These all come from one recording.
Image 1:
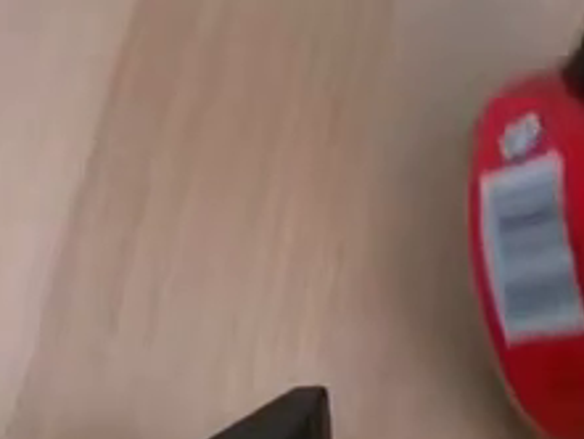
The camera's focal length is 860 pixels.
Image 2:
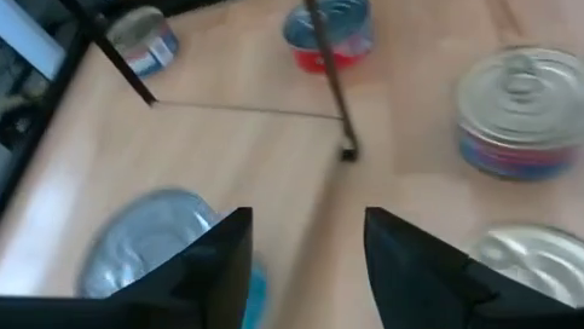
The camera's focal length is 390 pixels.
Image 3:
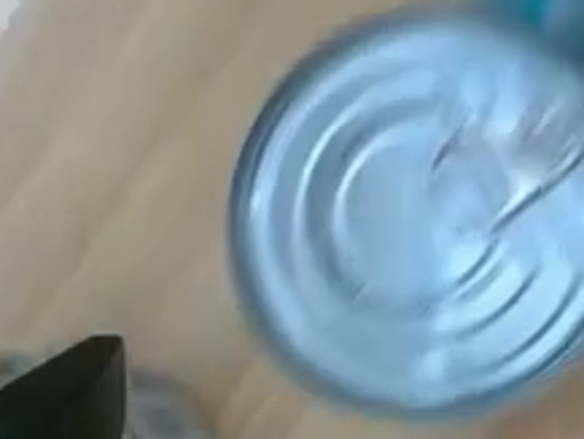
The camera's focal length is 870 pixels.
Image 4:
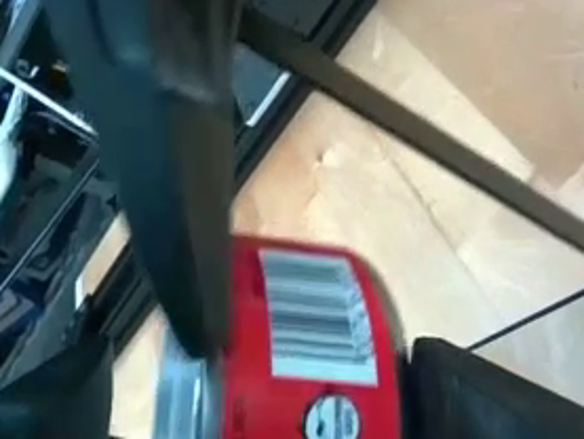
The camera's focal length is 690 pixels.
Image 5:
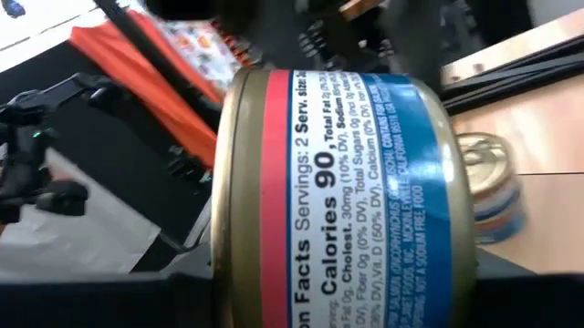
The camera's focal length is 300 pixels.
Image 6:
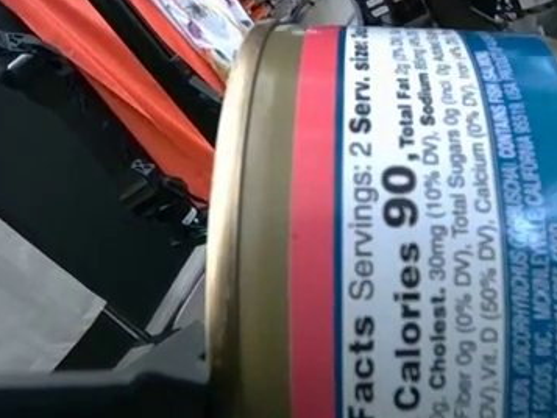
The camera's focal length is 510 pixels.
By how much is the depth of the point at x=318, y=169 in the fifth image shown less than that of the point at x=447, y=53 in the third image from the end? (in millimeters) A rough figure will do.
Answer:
289 mm
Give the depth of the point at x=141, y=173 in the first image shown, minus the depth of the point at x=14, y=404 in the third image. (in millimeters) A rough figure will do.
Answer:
73 mm
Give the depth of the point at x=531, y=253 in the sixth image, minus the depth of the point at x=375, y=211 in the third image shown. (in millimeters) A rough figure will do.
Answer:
-111 mm
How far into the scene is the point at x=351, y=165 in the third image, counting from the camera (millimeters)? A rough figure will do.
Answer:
~175 mm
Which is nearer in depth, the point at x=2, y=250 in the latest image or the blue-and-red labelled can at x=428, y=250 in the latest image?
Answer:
the blue-and-red labelled can at x=428, y=250 in the latest image
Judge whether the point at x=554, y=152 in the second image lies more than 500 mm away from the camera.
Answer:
no
